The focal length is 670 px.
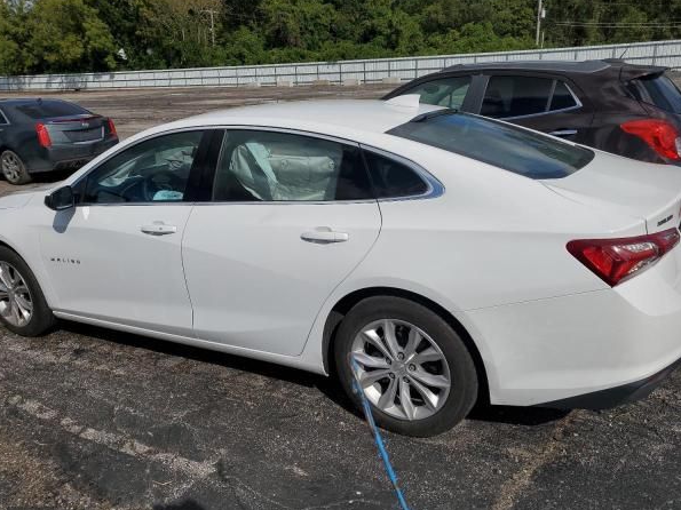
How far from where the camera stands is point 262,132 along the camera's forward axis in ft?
11.6

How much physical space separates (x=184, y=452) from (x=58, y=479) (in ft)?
1.85

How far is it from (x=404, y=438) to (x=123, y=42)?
63.6 m

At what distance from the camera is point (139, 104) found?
29271mm

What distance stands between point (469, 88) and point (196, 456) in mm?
4573

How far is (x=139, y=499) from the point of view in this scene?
286 cm

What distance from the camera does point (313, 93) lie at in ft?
105

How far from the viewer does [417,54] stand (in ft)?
177

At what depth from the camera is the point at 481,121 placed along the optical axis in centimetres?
393

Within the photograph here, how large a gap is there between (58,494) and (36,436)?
23.0 inches

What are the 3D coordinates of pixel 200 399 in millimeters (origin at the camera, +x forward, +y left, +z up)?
(3684, 770, -799)

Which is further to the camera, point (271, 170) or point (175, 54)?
point (175, 54)

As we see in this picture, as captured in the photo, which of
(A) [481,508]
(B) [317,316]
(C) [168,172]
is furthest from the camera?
(C) [168,172]

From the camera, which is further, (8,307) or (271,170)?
(8,307)

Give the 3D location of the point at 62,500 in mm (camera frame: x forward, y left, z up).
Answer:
(2873, 1199, -1059)

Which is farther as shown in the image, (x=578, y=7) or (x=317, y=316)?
(x=578, y=7)

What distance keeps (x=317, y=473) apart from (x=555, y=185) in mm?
1662

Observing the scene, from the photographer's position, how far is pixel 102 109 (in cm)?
2751

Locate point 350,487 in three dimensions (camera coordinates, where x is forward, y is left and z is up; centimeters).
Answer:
(288, -4, -100)

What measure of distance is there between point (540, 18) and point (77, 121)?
189 ft

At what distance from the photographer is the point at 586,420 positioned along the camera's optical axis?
10.8 ft

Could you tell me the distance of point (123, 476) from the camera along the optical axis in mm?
3023

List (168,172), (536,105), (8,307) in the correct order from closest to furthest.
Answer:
(168,172)
(8,307)
(536,105)
